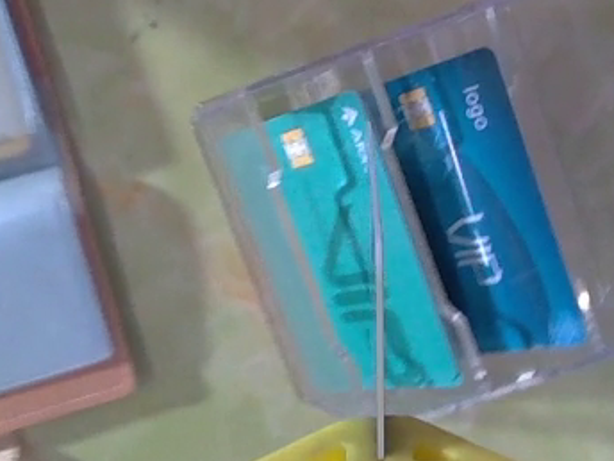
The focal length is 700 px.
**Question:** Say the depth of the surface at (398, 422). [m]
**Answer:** Approx. 0.089 metres

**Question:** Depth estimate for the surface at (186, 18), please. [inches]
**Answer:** Approx. 8.7 inches

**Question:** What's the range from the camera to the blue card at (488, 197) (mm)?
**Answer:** Approx. 187 millimetres

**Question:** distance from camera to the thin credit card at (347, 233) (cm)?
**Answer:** Approx. 20.0 centimetres

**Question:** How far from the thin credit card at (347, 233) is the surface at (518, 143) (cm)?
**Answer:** Approx. 5.5 centimetres

